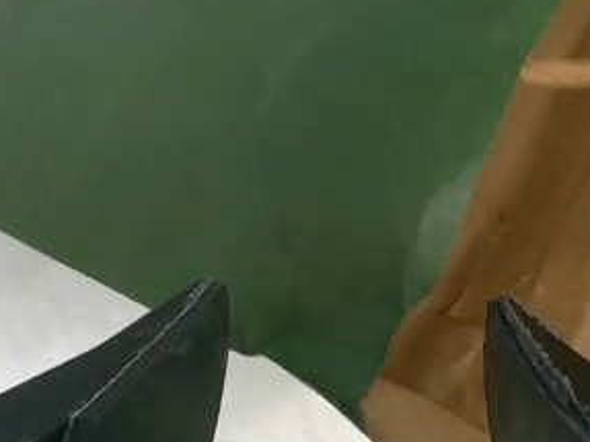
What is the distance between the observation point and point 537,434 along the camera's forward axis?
0.309 ft

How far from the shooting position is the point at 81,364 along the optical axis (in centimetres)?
10.7

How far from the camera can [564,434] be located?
0.081 m

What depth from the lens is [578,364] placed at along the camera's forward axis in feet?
0.332

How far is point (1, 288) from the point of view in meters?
0.385
